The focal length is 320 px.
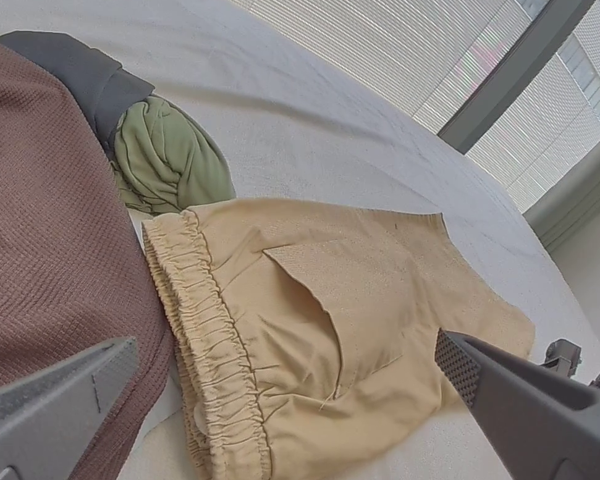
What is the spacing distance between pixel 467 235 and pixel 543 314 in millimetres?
266

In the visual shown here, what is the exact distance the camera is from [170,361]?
15.7 centimetres

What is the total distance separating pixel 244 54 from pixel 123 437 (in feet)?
2.033

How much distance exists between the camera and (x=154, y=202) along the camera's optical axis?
22.9 centimetres

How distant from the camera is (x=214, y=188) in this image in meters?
0.246

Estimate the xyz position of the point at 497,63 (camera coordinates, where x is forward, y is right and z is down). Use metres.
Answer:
(1.189, 0.921, -0.763)

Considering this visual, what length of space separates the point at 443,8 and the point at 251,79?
1058mm

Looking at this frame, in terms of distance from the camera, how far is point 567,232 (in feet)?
5.376

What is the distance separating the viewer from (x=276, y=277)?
0.679 ft

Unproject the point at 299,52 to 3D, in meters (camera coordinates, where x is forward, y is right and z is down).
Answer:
(0.829, 0.004, -0.540)

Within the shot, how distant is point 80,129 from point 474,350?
237mm

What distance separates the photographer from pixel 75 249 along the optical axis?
141 millimetres

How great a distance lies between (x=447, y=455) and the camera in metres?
0.251

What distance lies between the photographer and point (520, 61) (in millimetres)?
1109

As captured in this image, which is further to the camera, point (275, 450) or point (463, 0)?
point (463, 0)

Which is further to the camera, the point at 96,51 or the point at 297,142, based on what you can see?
the point at 297,142

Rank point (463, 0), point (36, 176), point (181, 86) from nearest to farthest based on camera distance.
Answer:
1. point (36, 176)
2. point (181, 86)
3. point (463, 0)

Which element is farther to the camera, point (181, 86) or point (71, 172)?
point (181, 86)

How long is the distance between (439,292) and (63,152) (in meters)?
0.384

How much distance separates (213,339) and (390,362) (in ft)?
0.495

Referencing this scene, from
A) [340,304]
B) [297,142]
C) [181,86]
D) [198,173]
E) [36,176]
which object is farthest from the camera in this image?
[297,142]

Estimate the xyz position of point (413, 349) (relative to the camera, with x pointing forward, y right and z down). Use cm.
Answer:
(27.8, 10.0, 9.9)

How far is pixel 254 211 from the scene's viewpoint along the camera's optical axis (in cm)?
23.1
